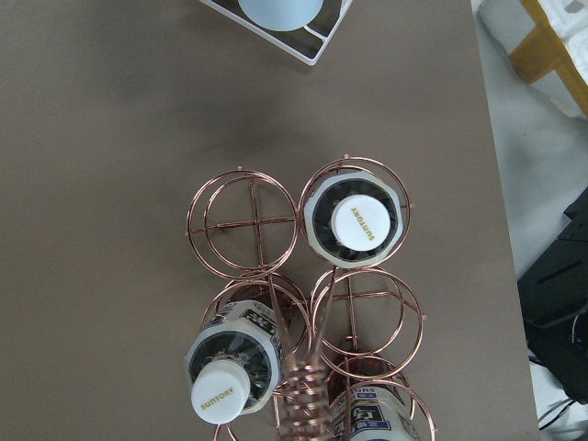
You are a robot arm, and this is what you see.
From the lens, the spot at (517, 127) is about 20.0 in away.
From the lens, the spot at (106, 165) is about 17.3 in away.
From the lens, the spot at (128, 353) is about 17.1 in away.
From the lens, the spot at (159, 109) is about 17.3 in away.
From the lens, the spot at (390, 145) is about 16.9 in away.
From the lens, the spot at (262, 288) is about 15.8 in away.
